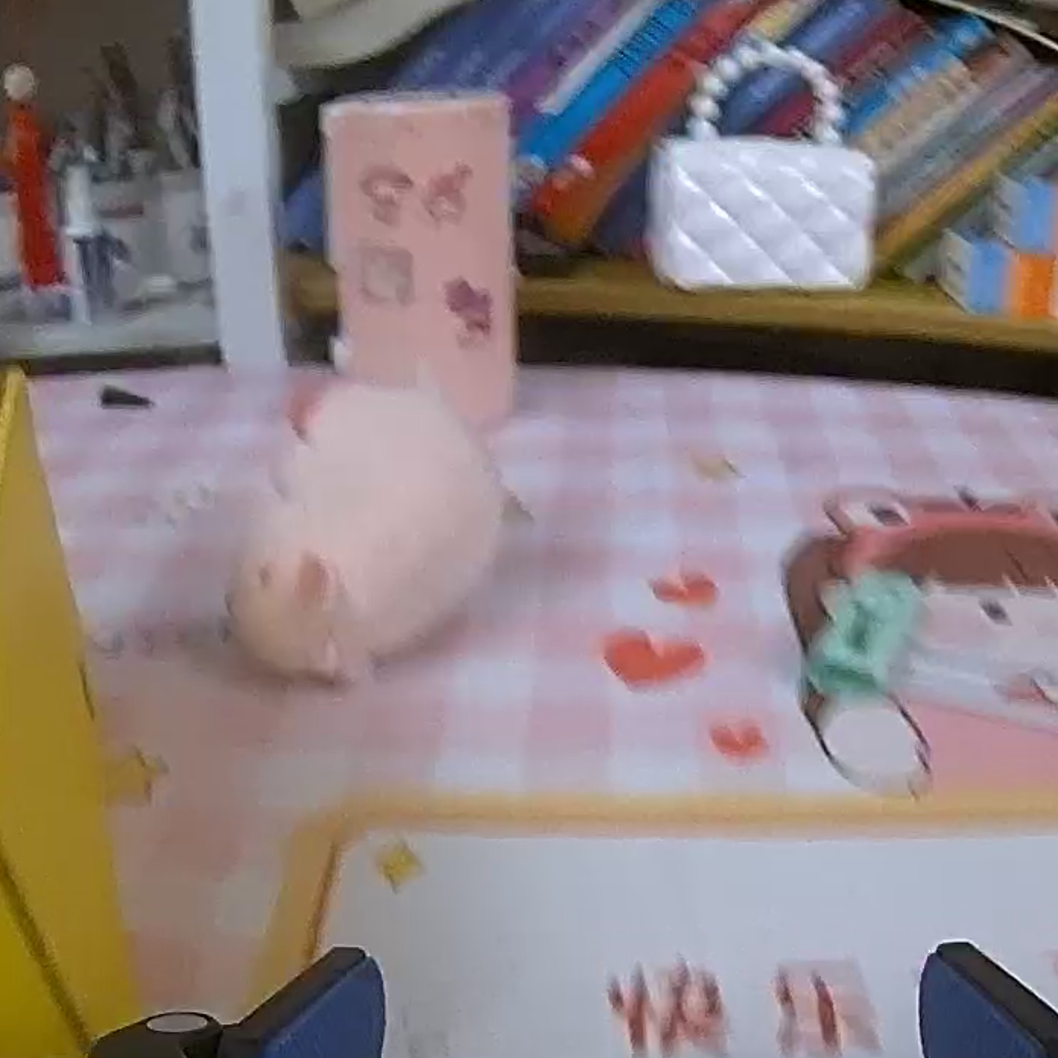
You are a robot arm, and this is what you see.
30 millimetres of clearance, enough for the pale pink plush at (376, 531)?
No.
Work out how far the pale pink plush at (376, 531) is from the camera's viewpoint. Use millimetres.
347 millimetres.
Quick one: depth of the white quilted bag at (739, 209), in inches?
23.1 inches.
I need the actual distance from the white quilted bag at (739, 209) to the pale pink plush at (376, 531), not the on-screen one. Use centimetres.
35.0 centimetres.
